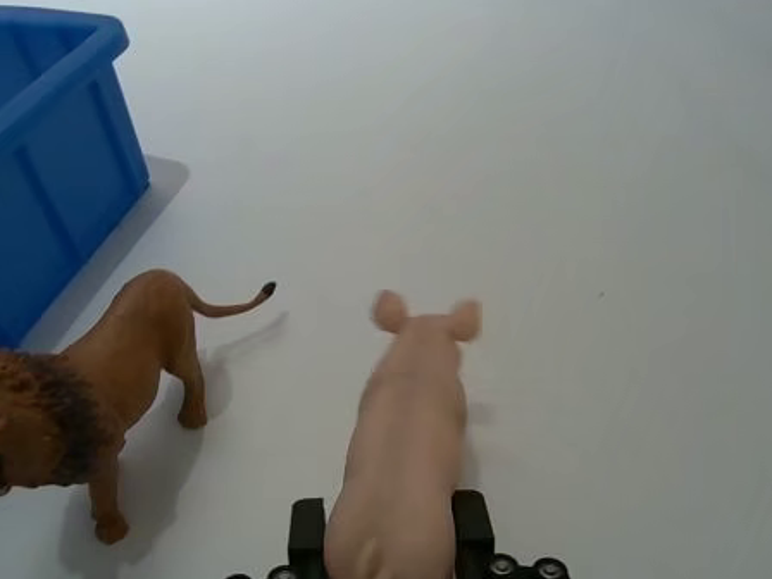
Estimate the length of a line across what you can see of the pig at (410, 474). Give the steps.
Real size ≈ 2.8 cm
Edges: (344, 470), (460, 478)
Size in the image = √((460 − 344)² + (478 − 470)²) = 116 px
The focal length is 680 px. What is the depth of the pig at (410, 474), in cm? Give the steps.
Distance from the camera = focal length × real size / size in the image = 680 × 2.8 / 116 = 16.4 cm
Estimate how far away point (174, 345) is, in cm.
20.7
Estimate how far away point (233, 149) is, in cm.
33.5
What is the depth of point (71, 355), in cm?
17.8
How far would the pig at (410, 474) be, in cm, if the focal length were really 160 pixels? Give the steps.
Distance from the camera = focal length × real size / size in the image = 160 × 2.8 / 116 = 3.9 cm
